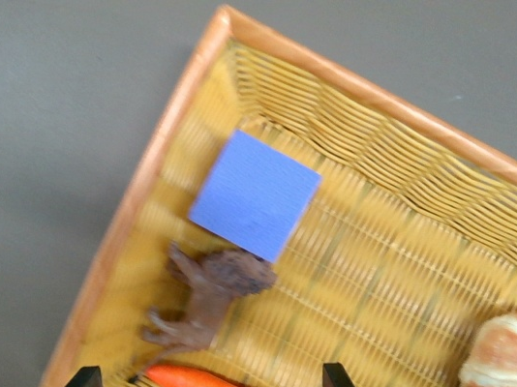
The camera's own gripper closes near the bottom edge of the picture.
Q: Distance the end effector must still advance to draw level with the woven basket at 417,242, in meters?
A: Depth-wise, along the approach, the woven basket at 417,242 lies in front of the fingers by 0.127 meters.
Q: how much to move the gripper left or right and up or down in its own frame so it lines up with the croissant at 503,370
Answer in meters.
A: Aligning the claw with the croissant at 503,370 in the tool frame takes 0.192 meters right and 0.043 meters down.
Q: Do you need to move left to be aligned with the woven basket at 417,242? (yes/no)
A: No.
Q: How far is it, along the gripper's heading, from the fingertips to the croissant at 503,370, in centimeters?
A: The gripper's remaining advance to be level with the croissant at 503,370 is 8.2 centimeters.
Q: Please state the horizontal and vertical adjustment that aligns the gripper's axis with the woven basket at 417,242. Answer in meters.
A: To line the gripper up with the woven basket at 417,242 in its own frame, it should move 0.150 meters right and 0.039 meters up.
